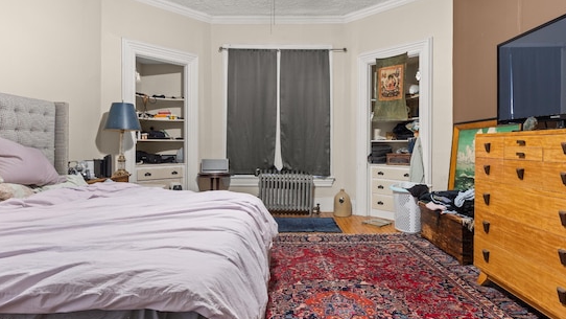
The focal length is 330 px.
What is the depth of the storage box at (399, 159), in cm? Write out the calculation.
Edge pixels: (386, 158), (410, 158)
Physical span ≈ 30.6 cm
Span in the image = 410 − 386 = 24 px
Distance = focal length × physical span / span in the image = 330 × 30.6 / 24 = 420.8 cm
